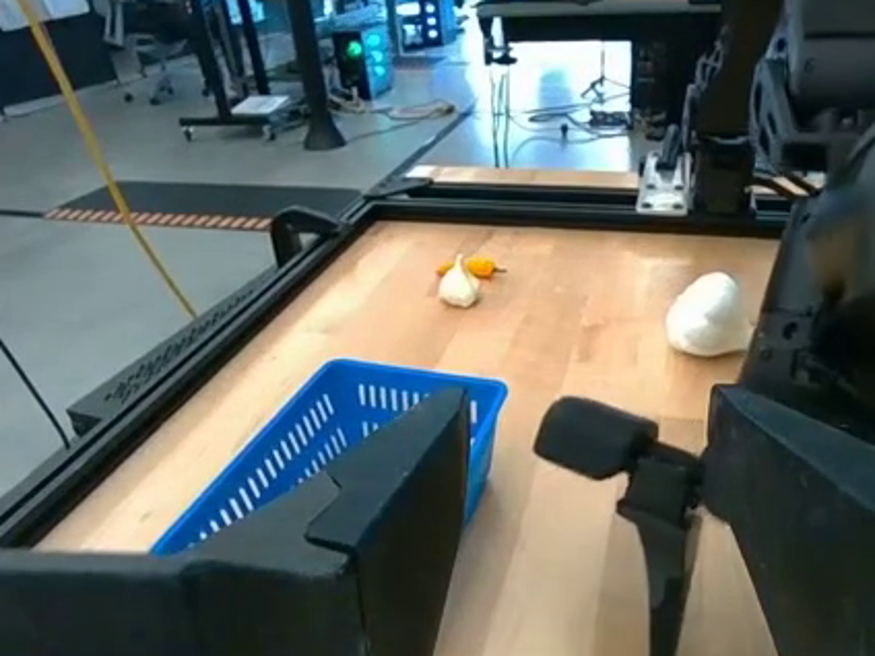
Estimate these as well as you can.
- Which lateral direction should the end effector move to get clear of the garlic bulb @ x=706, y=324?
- left
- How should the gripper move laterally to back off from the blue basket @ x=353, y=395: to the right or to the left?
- right
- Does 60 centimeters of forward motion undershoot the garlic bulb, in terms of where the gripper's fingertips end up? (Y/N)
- N
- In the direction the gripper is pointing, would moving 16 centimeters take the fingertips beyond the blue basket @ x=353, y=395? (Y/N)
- N
